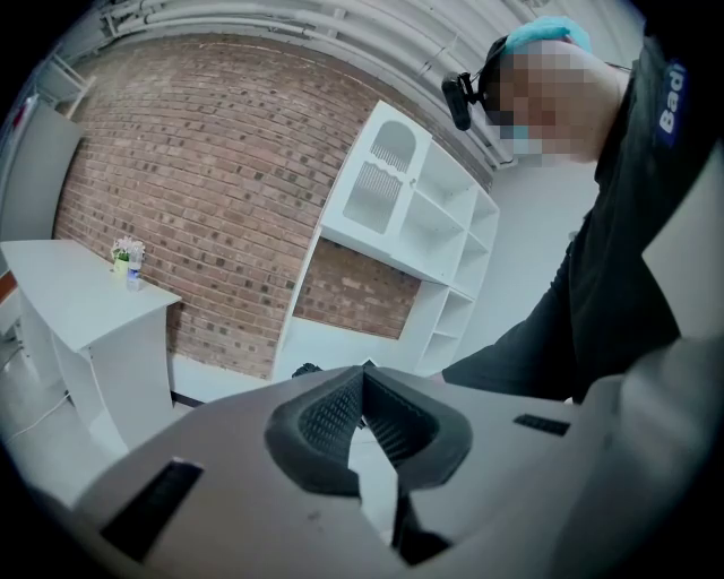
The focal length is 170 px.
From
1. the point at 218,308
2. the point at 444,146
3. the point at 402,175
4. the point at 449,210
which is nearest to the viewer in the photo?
the point at 402,175

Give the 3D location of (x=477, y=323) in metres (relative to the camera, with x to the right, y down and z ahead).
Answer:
(0.869, 0.289, 1.136)

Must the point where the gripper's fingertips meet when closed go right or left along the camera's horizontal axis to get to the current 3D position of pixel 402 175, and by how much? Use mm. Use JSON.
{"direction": "right", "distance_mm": 152}

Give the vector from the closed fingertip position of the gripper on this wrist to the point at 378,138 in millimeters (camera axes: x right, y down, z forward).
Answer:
(55, -667, 466)

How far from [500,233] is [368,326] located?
132.1cm

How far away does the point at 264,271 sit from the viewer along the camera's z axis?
0.80 m

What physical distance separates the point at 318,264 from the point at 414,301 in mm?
688

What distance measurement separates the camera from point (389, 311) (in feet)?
3.59

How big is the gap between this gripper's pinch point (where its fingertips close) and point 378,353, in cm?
97.4

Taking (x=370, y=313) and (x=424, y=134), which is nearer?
(x=424, y=134)

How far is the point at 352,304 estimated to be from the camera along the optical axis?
1.00 meters

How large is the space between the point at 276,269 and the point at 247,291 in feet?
0.63

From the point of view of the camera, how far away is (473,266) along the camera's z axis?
1.02 m

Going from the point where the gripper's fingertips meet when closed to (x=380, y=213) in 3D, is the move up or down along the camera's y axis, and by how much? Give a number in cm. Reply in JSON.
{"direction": "up", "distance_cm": 33.7}

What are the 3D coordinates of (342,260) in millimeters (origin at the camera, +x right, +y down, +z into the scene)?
(-116, -140, 929)

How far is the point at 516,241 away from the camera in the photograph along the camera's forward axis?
1.04 metres

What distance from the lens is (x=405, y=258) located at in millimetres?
731

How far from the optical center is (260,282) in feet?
2.62

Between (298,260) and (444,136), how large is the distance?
1.52m

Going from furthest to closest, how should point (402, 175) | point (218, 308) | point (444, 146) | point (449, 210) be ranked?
point (444, 146), point (449, 210), point (218, 308), point (402, 175)

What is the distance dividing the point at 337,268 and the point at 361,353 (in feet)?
1.69

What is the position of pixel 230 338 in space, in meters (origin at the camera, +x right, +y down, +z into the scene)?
(-0.734, 0.292, 0.780)

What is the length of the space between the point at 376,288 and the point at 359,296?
0.382 ft

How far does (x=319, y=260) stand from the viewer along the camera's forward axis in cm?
88.6

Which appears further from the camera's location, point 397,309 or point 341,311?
point 397,309

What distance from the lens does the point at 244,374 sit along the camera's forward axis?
0.83 metres

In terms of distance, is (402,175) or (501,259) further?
(501,259)
